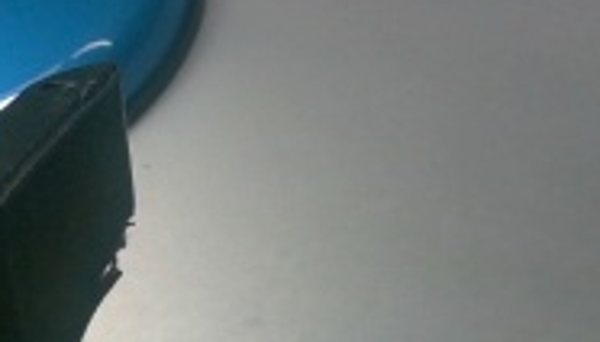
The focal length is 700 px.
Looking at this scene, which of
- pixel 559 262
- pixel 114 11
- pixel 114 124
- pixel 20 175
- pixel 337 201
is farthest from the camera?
pixel 114 11

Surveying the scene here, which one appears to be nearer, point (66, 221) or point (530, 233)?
point (66, 221)

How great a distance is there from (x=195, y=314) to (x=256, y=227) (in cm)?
2.7

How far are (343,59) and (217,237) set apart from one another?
66 mm

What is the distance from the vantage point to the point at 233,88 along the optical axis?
0.706 ft

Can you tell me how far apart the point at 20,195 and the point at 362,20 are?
0.160m

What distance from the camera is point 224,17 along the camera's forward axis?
23.2 cm

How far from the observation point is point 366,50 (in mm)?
211

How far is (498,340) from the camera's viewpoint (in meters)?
0.160

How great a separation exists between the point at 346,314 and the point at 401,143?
4.9 centimetres

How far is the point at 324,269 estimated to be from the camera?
7.01 inches

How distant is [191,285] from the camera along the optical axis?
7.23 inches

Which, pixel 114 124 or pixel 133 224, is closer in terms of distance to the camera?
pixel 114 124

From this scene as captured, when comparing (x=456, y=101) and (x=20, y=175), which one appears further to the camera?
(x=456, y=101)

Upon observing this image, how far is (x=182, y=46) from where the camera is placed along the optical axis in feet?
0.738

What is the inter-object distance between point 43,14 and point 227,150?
0.072 meters

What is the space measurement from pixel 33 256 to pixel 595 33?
0.565 ft

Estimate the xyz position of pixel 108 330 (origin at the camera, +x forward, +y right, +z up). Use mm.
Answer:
(183, -48, -40)

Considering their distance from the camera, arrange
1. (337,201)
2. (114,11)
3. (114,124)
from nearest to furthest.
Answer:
(114,124) < (337,201) < (114,11)

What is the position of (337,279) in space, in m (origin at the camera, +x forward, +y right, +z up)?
(0.176, 0.009, -0.026)

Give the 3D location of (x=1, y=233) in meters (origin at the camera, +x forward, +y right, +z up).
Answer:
(0.070, -0.029, -0.006)

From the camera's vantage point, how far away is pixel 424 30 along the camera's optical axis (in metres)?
0.210

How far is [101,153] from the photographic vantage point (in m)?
0.092
